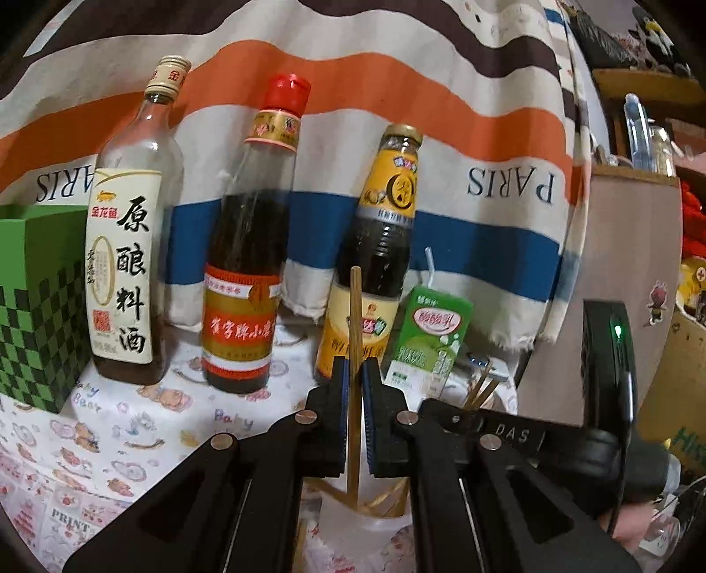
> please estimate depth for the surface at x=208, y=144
16.1cm
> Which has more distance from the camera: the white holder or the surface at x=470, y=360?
the surface at x=470, y=360
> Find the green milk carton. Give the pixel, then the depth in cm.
x=435, y=340, 26.3cm
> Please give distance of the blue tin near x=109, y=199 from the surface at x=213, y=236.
no blue tin visible
